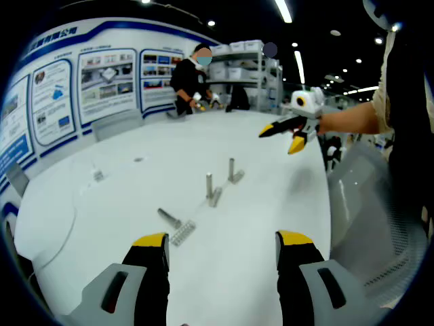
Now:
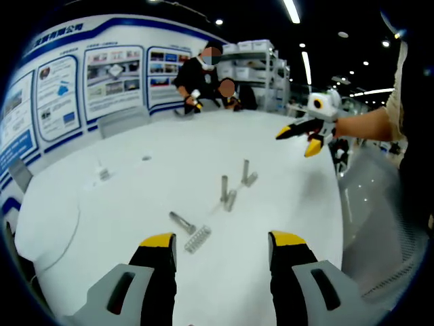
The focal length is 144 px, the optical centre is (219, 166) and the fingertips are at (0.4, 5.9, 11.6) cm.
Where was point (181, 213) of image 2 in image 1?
[169, 209]
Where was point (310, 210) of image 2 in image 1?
[298, 205]
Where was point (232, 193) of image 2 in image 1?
[218, 191]
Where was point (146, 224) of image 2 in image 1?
[136, 221]
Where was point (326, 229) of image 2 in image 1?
[314, 224]
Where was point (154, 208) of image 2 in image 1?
[144, 206]
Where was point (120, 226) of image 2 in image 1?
[113, 224]
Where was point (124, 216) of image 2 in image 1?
[117, 215]
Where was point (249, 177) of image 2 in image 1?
[236, 175]
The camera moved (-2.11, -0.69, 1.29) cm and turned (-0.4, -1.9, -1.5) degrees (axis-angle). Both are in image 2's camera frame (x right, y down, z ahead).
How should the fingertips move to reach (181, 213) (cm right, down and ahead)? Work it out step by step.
Same point in image 1: (169, 209)
Lens distortion: small
Corrected for the turn = (169, 209) rotated by (0.4, 1.9, 1.5) degrees = (173, 206)
Parallax in x = 173 − 181 = -8 px, too small to triangulate
Depth ≈ 26.0 cm
Right of the camera ≈ -7.2 cm
Down from the camera ≈ 9.0 cm
Offset = (right, down, depth) − fingertips = (-7.2, 9.0, 26.0) − (0.4, 5.9, 11.6) = (-7.6, 3.1, 14.4) cm
If I closed now, would that point be between the fingertips? no
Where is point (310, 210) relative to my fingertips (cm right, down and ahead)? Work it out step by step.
Same point in image 1: (298, 205)
Lens distortion: too large to triangulate
Depth ≈ 25.8 cm
Right of the camera ≈ 20.0 cm
Down from the camera ≈ 9.5 cm
Offset = (right, down, depth) − fingertips = (20.0, 9.5, 25.8) − (0.4, 5.9, 11.6) = (19.6, 3.6, 14.2) cm
If I closed now, would that point be between the fingertips? no
